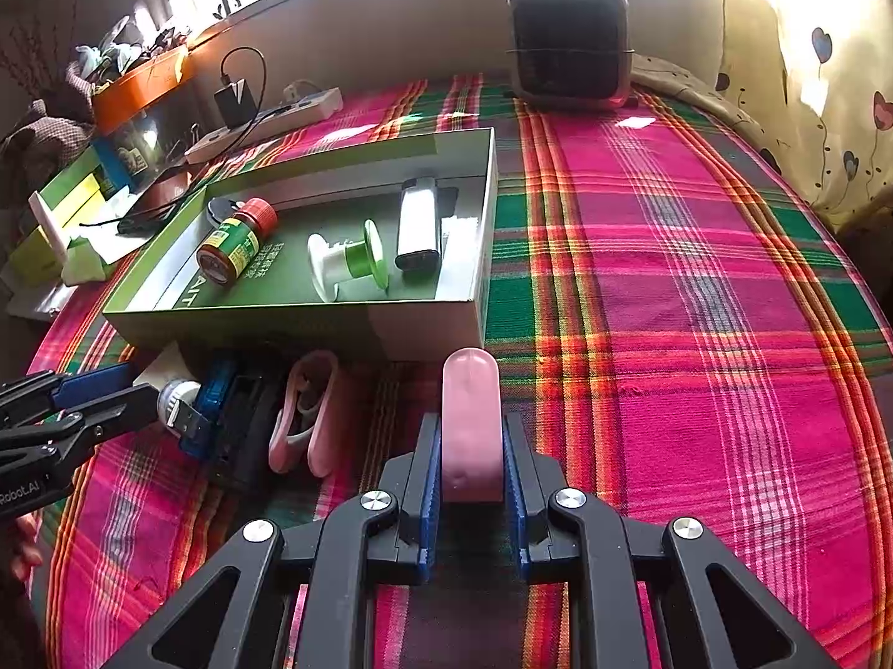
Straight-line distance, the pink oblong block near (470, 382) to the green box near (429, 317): 2.9 cm.
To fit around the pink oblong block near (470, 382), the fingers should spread 1.8 cm.
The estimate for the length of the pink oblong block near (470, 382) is 4.8 cm.
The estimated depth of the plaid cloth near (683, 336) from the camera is 14.4 cm.
